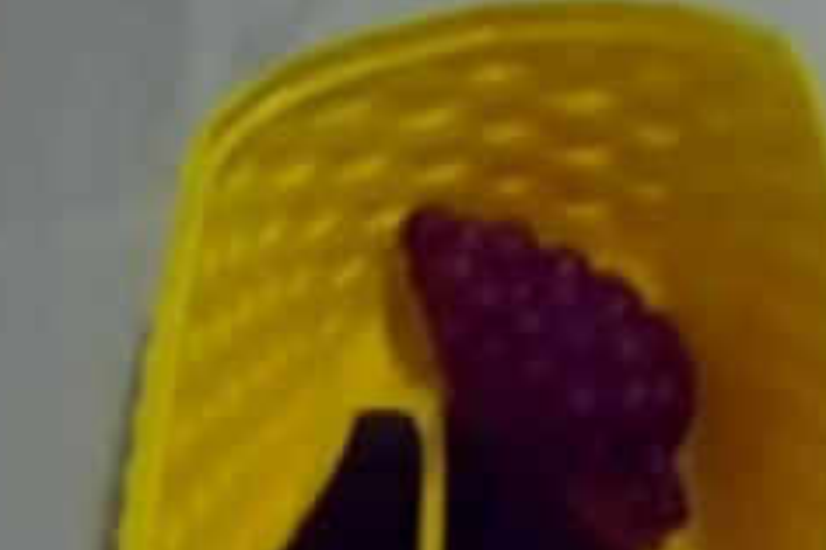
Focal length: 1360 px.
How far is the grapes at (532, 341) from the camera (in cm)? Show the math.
Actual span ≈ 11.8 cm
Edge pixels: (400, 232), (678, 462)
Span in pixels = √((678 - 400)² + (462 - 232)²) = 361 px
Depth = focal length · actual span / span in pixels = 1360 · 11.8 / 361 = 44.5 cm
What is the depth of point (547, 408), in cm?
40.0
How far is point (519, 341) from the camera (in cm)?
41.3
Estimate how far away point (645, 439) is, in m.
0.396
